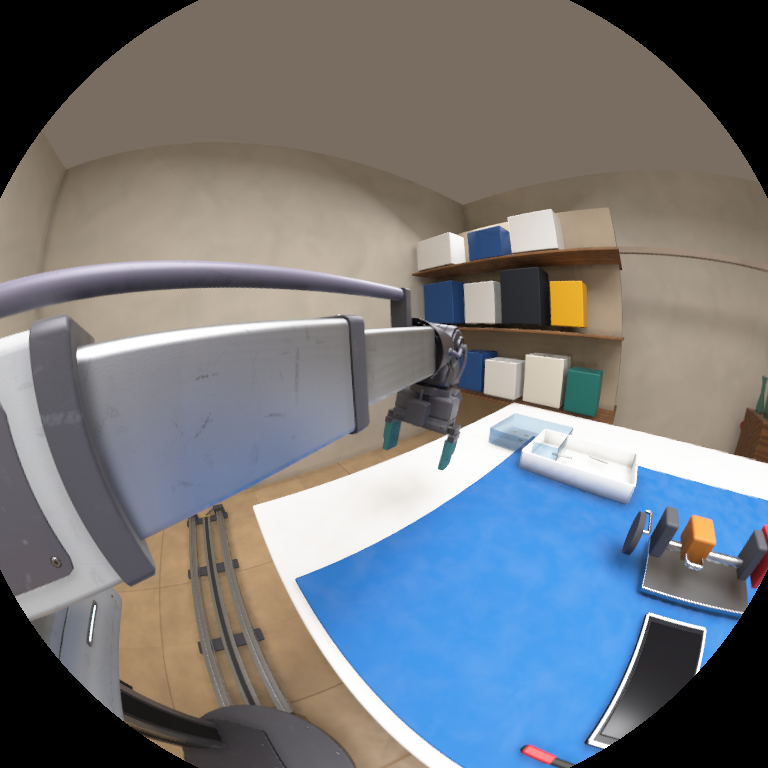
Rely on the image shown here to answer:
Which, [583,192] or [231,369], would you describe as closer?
[231,369]

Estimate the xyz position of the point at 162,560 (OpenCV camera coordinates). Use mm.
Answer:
(-1211, 965, 785)

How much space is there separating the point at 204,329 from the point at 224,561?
55.62 inches

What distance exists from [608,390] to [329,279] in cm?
190.8

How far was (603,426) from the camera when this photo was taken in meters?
0.711

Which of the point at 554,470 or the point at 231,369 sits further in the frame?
the point at 554,470

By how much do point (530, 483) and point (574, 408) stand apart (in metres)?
1.150

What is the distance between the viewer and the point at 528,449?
569 mm

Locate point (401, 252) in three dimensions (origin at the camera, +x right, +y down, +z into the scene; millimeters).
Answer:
(156, -1174, 2088)

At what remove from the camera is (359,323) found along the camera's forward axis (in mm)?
160

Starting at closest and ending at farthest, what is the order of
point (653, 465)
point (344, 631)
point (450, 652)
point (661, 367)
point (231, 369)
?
point (231, 369) < point (450, 652) < point (344, 631) < point (653, 465) < point (661, 367)

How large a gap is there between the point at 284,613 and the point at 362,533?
83.8 cm

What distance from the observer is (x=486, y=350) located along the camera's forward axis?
1.989m

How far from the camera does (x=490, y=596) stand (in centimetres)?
24.2

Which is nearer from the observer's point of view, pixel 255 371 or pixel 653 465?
pixel 255 371

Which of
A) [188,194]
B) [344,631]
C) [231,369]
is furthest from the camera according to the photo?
[188,194]

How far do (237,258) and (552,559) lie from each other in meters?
1.943

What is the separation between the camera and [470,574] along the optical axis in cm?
28.8

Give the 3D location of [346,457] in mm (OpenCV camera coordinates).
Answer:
(-315, 617, 2085)

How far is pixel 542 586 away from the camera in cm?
23.3

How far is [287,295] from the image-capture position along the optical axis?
5.231ft

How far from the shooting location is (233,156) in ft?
3.565

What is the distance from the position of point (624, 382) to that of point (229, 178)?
135.99 inches
